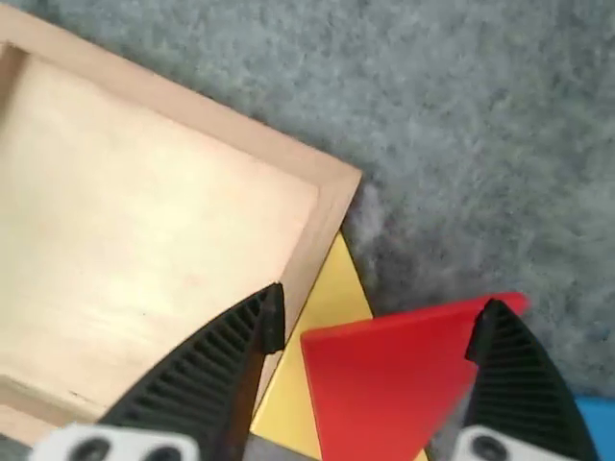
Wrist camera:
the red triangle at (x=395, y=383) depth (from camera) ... 5.9 in.
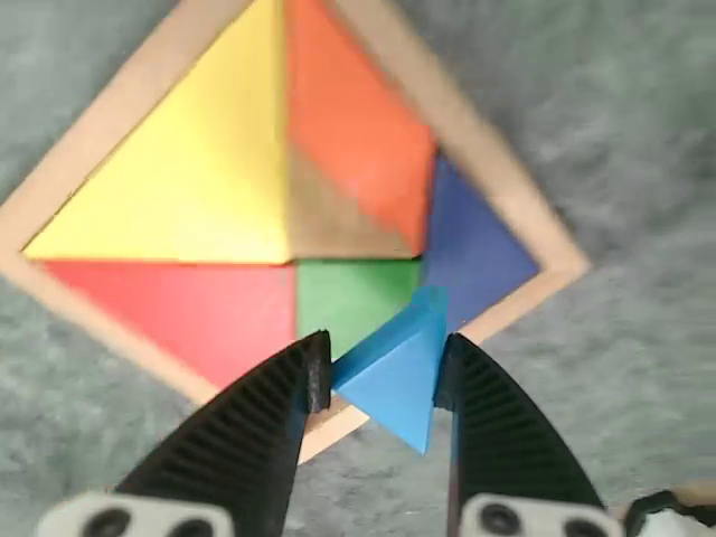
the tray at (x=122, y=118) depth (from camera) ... 5.8 in.
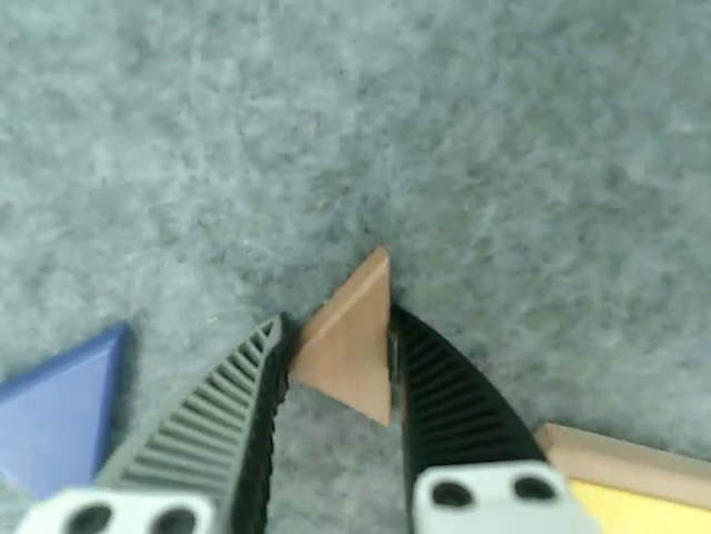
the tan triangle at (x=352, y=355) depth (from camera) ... 4.4 in.
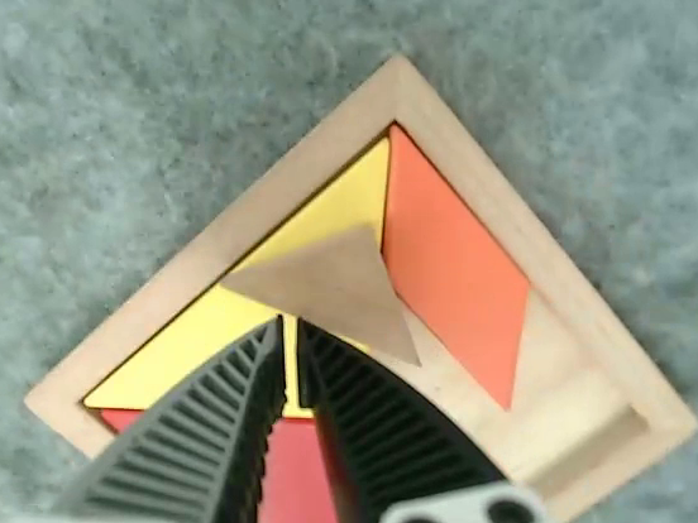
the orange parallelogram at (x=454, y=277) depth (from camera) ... 5.0 in.
